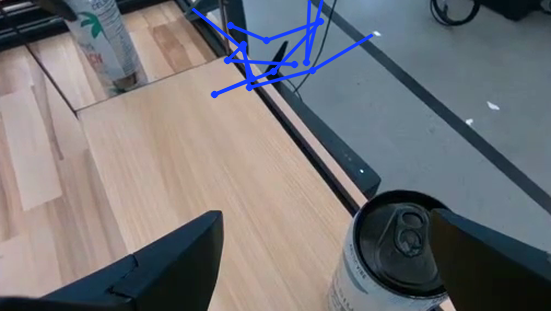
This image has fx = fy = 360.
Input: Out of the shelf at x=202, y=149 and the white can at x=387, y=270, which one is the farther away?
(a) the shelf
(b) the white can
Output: (a) the shelf
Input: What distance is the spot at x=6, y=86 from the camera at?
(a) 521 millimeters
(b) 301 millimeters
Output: (a) 521 millimeters
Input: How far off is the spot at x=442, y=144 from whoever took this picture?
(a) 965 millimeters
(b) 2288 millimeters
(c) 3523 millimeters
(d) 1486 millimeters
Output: (d) 1486 millimeters
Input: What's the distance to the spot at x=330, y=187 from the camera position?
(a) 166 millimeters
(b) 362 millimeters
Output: (b) 362 millimeters
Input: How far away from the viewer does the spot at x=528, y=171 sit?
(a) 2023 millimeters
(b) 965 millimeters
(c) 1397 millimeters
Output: (c) 1397 millimeters
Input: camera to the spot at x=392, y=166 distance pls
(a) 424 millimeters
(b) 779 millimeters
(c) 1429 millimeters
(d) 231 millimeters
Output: (c) 1429 millimeters
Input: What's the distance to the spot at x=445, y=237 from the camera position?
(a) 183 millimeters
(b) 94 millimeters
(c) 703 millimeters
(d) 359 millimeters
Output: (b) 94 millimeters
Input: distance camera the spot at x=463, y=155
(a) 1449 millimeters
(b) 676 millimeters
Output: (a) 1449 millimeters
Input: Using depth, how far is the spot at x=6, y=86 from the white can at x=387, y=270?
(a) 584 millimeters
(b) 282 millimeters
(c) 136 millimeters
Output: (a) 584 millimeters
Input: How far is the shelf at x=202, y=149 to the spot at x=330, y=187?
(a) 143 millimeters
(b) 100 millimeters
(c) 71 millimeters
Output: (a) 143 millimeters
